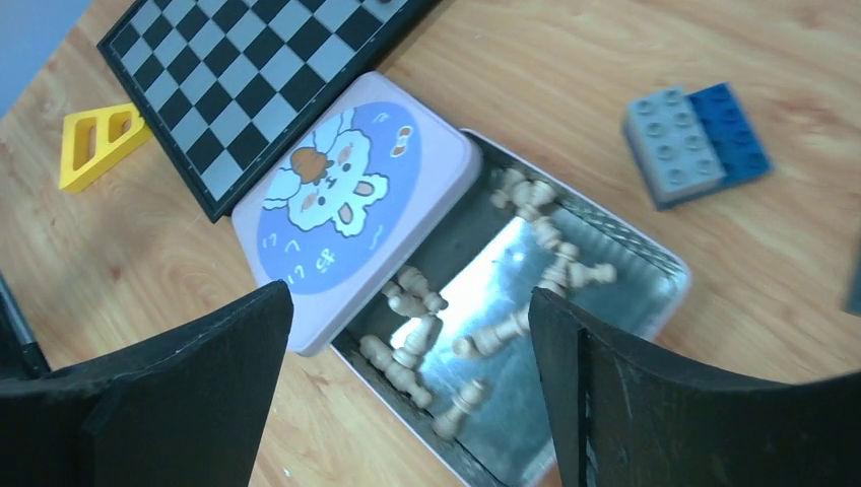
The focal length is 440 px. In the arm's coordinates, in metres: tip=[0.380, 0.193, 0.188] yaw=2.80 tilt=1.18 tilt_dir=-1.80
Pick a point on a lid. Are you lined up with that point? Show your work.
Lid: pixel (350, 200)
Where the gripper would land, going straight down: (488, 331)
Offset right in the picture ≈ -0.089 m
Offset up in the picture ≈ 0.093 m
Picture right, in the arm's axes = (cos(yaw), sin(yaw)) = (cos(2.80), sin(2.80)) = (-0.942, 0.335)
Picture up, in the arm's axes = (-sin(yaw), cos(yaw)) = (-0.335, -0.942)
Move = offset right * picture right + offset up * picture up = -0.089 * (-0.942, 0.335) + 0.093 * (-0.335, -0.942) = (0.053, -0.117) m
New position = tip + move = (0.380, 0.193) + (0.053, -0.117) = (0.433, 0.076) m
Length of the move = sqrt(0.053^2 + (-0.117)^2) = 0.128 m
Lined up (within 0.02 m)? 0.128 >= 0.02, so no
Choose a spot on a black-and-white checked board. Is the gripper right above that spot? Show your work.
Black-and-white checked board: pixel (235, 68)
Where the gripper would land, going straight down: (488, 331)
Offset right in the picture ≈ -0.231 m
Offset up in the picture ≈ 0.255 m
Picture right, in the arm's axes = (cos(yaw), sin(yaw)) = (cos(2.80), sin(2.80)) = (-0.942, 0.335)
Picture up, in the arm's axes = (-sin(yaw), cos(yaw)) = (-0.335, -0.942)
Move = offset right * picture right + offset up * picture up = -0.231 * (-0.942, 0.335) + 0.255 * (-0.335, -0.942) = (0.132, -0.318) m
New position = tip + move = (0.380, 0.193) + (0.132, -0.318) = (0.512, -0.125) m
Length of the move = sqrt(0.132^2 + (-0.318)^2) = 0.344 m
Lined up (within 0.02 m)? 0.344 >= 0.02, so no
